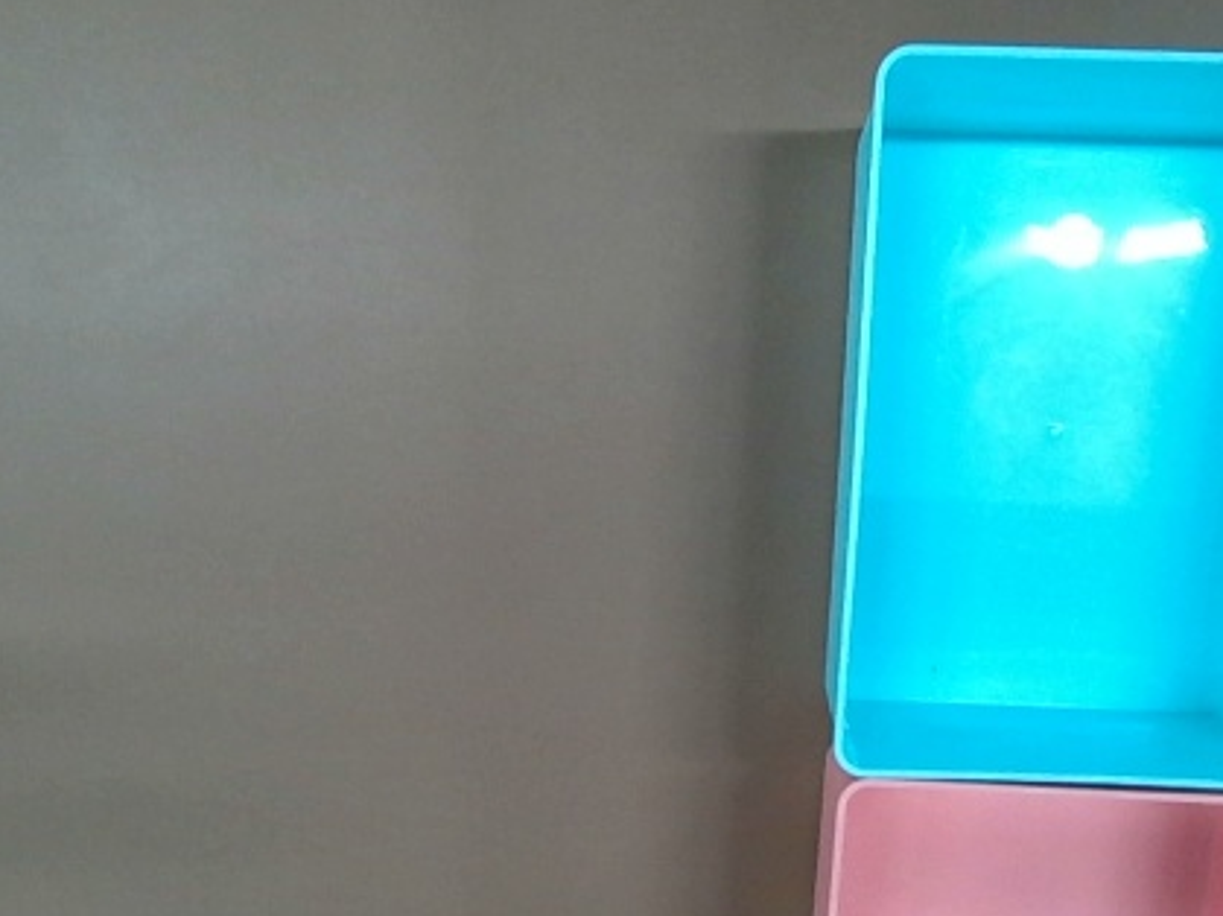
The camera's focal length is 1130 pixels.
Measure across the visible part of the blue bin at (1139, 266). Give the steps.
Physical size ≈ 32.2 cm
Edges: (1116, 782), (1160, 54)
Size in pixels = √((1160 − 1116)² + (782 − 54)²) = 729 px
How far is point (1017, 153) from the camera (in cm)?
57.0
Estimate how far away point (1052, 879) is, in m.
0.63
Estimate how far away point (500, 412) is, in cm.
59.8
